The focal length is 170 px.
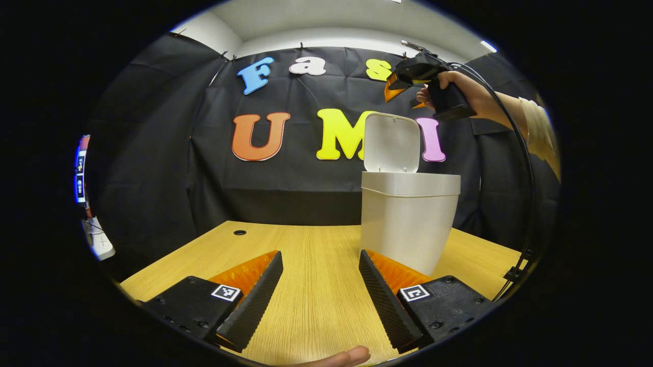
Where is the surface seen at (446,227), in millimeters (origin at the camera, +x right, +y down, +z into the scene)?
(241, 90, 246)

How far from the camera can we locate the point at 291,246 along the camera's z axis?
1.544ft

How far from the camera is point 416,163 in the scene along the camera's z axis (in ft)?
1.382

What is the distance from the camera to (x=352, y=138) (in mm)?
726

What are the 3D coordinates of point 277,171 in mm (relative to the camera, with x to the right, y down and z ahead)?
(-204, -79, 690)

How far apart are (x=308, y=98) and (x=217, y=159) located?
1.840 ft

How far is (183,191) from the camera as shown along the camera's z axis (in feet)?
1.925

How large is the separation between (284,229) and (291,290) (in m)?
0.390

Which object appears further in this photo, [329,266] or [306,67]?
[306,67]

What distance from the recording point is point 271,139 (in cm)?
68.9

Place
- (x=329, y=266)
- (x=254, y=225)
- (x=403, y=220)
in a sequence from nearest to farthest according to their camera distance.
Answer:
(x=403, y=220)
(x=329, y=266)
(x=254, y=225)

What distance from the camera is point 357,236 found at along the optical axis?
579 millimetres

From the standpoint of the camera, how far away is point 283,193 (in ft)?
2.266

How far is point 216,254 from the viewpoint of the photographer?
35.2 cm

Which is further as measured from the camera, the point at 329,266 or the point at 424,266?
the point at 329,266

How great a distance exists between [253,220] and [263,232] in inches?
5.86

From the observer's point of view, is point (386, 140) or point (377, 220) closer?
point (377, 220)

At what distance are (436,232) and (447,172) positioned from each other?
715 mm

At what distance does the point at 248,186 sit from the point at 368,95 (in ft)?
2.632

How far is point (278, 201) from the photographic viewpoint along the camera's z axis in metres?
0.691

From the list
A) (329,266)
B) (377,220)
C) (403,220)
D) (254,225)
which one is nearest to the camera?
(403,220)

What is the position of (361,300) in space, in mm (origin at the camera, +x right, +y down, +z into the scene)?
(70, 244, 229)

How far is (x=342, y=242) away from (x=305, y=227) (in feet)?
0.681
